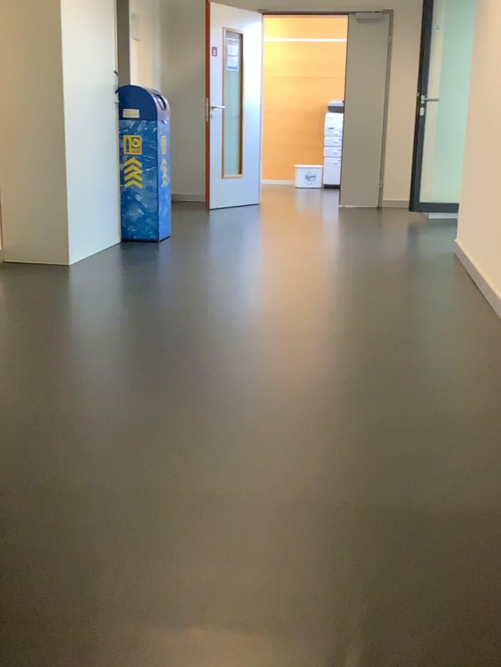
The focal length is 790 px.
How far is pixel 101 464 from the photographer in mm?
1917

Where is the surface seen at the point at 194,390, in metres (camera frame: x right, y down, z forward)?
(-0.18, 0.18, 2.47)

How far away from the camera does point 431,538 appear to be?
160cm

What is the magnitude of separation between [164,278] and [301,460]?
7.92 ft

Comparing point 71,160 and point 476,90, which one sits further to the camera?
point 71,160

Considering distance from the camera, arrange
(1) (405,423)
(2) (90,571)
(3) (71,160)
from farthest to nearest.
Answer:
(3) (71,160)
(1) (405,423)
(2) (90,571)

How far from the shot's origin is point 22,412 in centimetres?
225

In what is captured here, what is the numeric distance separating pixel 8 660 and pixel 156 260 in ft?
12.2

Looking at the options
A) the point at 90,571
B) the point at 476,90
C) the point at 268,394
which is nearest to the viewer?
the point at 90,571

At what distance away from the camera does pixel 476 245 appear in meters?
4.11

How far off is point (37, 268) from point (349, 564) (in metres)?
3.48

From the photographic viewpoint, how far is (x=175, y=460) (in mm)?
1952

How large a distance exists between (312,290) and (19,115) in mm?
1952

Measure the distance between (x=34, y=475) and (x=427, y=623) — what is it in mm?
964

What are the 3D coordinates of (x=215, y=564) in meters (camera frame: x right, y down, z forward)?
(-0.06, 0.43, 1.49)

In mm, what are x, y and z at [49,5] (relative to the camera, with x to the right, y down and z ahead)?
(-1107, -1809, 4285)

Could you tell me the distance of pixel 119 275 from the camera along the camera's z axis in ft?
14.3

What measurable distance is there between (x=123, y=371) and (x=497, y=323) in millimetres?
1639

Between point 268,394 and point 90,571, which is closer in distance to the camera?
point 90,571

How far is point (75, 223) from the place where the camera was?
4732mm

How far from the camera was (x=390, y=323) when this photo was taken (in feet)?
10.8

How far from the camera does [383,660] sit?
1.23m
